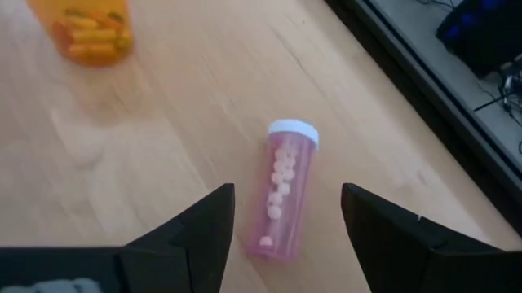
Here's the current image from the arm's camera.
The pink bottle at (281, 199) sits 135 mm from the camera.
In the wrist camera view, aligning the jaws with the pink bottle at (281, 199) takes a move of 1 mm to the left and 17 mm down.
